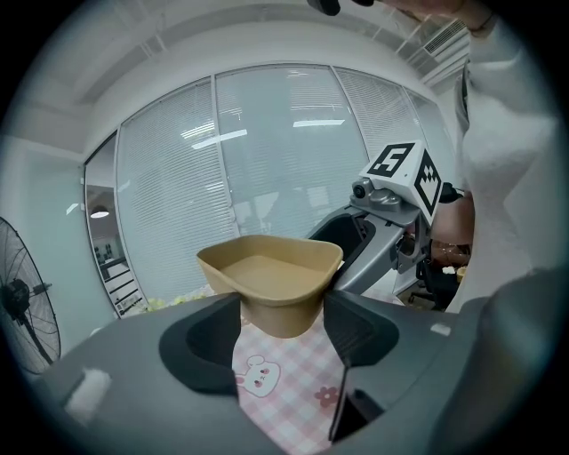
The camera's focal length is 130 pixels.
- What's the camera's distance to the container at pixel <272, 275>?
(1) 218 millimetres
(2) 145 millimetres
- 2
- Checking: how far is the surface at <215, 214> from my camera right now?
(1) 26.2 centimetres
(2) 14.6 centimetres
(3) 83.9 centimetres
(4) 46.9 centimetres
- 3
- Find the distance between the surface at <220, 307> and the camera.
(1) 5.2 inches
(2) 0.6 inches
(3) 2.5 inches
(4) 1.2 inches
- 3
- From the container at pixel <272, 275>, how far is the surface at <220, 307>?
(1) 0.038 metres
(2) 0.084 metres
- 2
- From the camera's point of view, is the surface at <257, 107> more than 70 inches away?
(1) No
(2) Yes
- 1
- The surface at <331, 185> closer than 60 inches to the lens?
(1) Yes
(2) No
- 1
